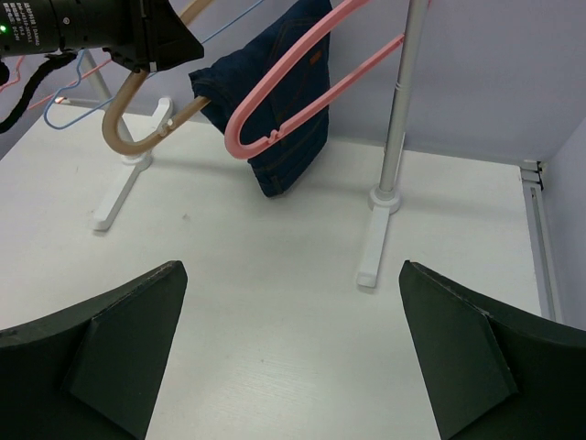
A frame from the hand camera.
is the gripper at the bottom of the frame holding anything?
No, nothing between the jaws
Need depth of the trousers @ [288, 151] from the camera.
approximately 61.9 centimeters
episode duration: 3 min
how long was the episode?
3 min
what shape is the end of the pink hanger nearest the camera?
a rounded U-shaped bend
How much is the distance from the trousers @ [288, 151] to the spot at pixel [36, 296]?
approximately 49.4 centimeters
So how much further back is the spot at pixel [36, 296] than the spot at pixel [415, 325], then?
approximately 47.4 centimeters
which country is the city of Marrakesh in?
Marrakesh is in Morocco.
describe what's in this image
Two black gripper jaws are open over a white surface, with pink, tan and blue hangers, a piece of dark denim, a metal stand and a black robotic-looking part further back.
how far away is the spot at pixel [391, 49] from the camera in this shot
approximately 52.4 centimeters
